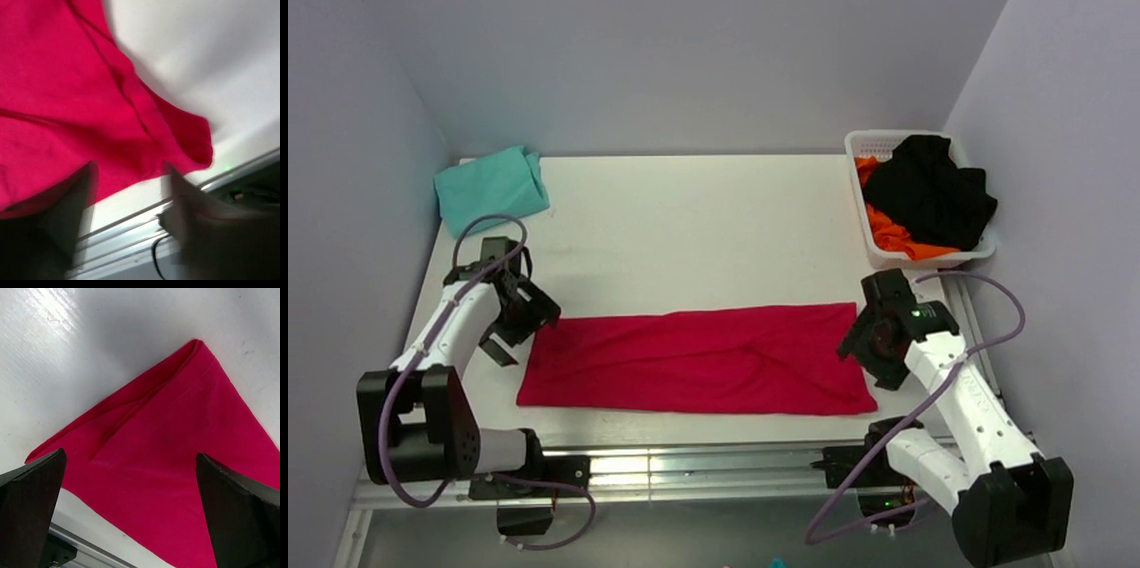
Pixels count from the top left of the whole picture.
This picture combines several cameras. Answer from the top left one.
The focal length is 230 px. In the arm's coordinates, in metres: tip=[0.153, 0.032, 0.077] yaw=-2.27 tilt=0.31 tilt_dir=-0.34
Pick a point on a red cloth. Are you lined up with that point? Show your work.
Red cloth: at (33, 105)
Going straight down, the gripper lands at: (139, 124)
Error right in the picture ~ -0.095 m
Error up in the picture ~ 0.010 m
Picture right, in the arm's axes = (cos(yaw), sin(yaw)) = (cos(-2.27), sin(-2.27)) = (-0.644, -0.765)
Picture up, in the arm's axes = (-sin(yaw), cos(yaw)) = (0.765, -0.644)
Move = error right * picture right + error up * picture up = -0.095 * (-0.644, -0.765) + 0.010 * (0.765, -0.644) = (0.069, 0.066) m
Target = tip + move = (0.153, 0.032) + (0.069, 0.066) = (0.222, 0.098) m
Length of the move = sqrt(0.069**2 + 0.066**2) = 0.095 m
Lined up (within 0.02 m)? 0.095 >= 0.02, so no
